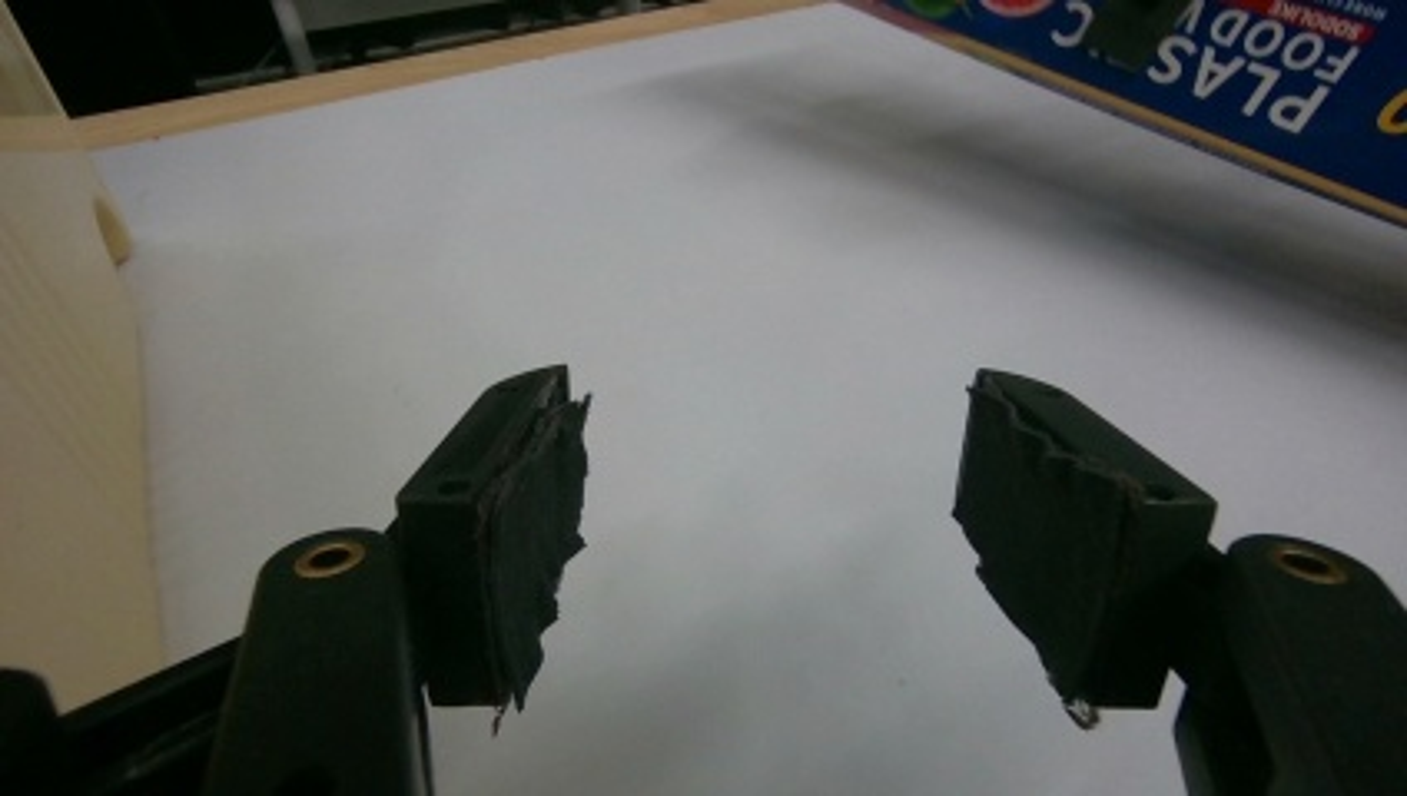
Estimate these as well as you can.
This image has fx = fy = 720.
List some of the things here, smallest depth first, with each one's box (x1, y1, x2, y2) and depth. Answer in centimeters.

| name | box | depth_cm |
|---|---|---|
| light wooden board | [0, 7, 163, 706] | 14.1 |
| light wooden board | [76, 0, 820, 149] | 39.6 |

